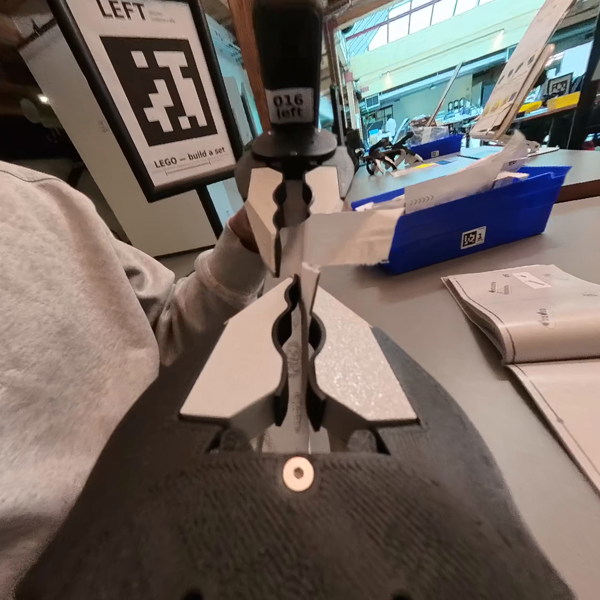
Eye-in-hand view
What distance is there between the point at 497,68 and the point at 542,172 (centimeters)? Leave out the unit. 686.6
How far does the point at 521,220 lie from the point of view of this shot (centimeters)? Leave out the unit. 41.5
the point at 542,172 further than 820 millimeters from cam no
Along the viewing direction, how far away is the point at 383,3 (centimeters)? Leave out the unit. 429.1
